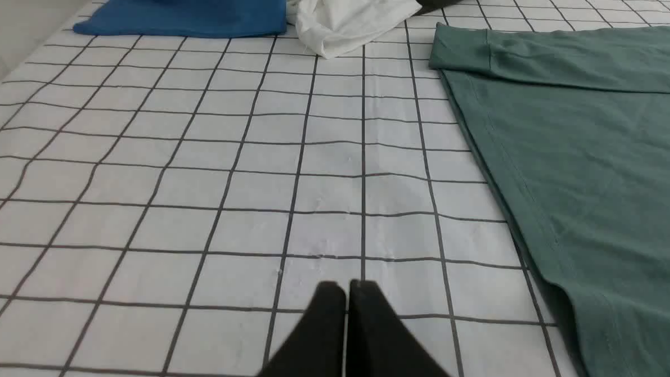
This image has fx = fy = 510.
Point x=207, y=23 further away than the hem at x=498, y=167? Yes
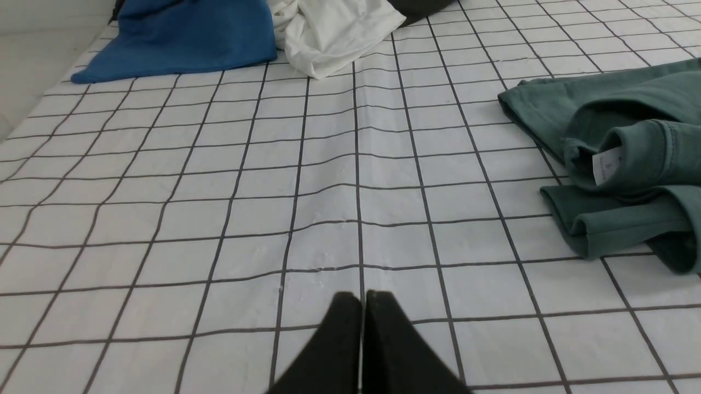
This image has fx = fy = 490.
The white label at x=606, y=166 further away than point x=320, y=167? No
